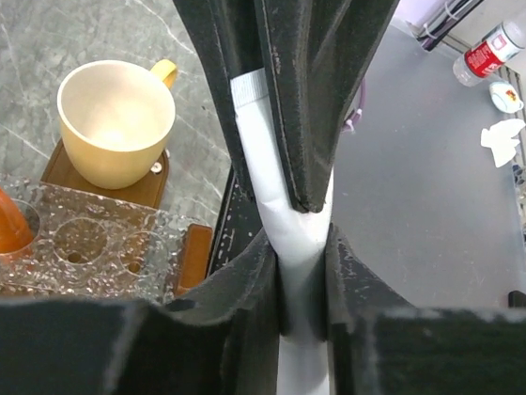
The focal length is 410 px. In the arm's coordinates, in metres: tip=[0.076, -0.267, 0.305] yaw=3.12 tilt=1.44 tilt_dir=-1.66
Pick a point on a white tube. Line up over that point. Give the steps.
White tube: at (297, 230)
Going straight down, the gripper lands at: (172, 344)
Offset right in the picture ≈ -0.019 m (measured in the arm's xy plane; from this camera angle, the point appears right of the landing spot)
Offset up in the picture ≈ -0.016 m (measured in the arm's xy plane; from this camera angle, the point appears above the landing spot)
Picture right, in the arm's axes = (cos(yaw), sin(yaw)) = (cos(3.12), sin(3.12)) = (-1.000, 0.022)
Picture up, in the arm's axes = (-sin(yaw), cos(yaw)) = (-0.022, -1.000)
Move = offset right * picture right + offset up * picture up = -0.019 * (-1.000, 0.022) + (-0.016) * (-0.022, -1.000) = (0.019, 0.016) m
New position = tip + move = (0.076, -0.267) + (0.019, 0.016) = (0.095, -0.251) m
Length of the move = sqrt(0.019^2 + 0.016^2) = 0.025 m
Already lined up (within 0.02 m)? 0.025 >= 0.02, so no
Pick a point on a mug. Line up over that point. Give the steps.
Mug: at (116, 108)
Going straight down, the gripper lands at: (172, 344)
Offset right in the picture ≈ -0.098 m
Offset up in the picture ≈ 0.182 m
Picture right, in the arm's axes = (cos(yaw), sin(yaw)) = (cos(3.12), sin(3.12)) = (-1.000, 0.022)
Picture up, in the arm's axes = (-sin(yaw), cos(yaw)) = (-0.022, -1.000)
Move = offset right * picture right + offset up * picture up = -0.098 * (-1.000, 0.022) + 0.182 * (-0.022, -1.000) = (0.094, -0.184) m
New position = tip + move = (0.076, -0.267) + (0.094, -0.184) = (0.170, -0.451) m
Length of the move = sqrt(0.094^2 + (-0.184)^2) = 0.207 m
Already lined up (within 0.02 m)? 0.207 >= 0.02, so no
